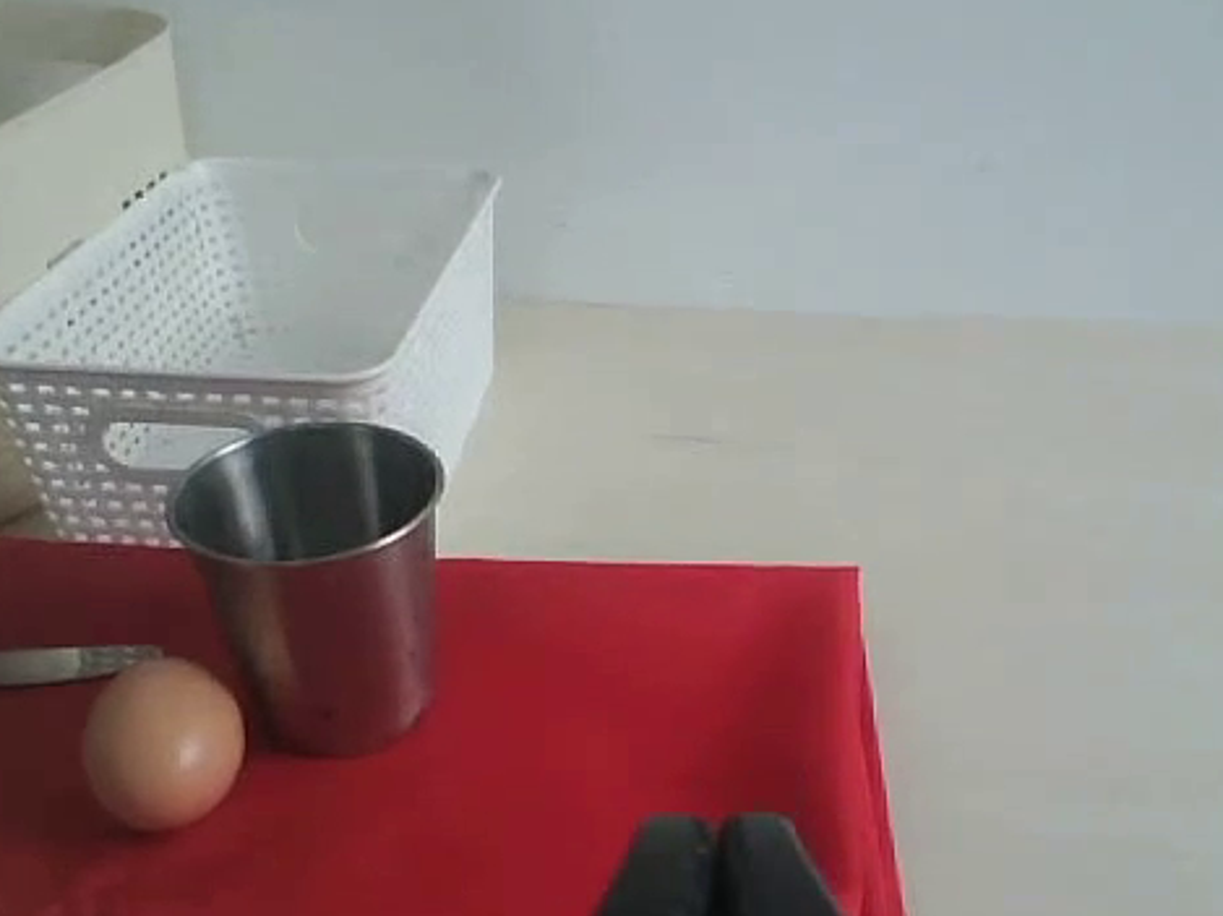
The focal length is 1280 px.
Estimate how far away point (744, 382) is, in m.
0.615
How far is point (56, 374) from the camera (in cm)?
42.2
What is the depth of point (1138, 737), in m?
0.418
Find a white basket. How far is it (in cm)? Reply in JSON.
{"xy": [262, 296], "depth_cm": 62.6}
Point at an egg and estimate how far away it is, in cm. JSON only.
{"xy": [165, 726], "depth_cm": 35.8}
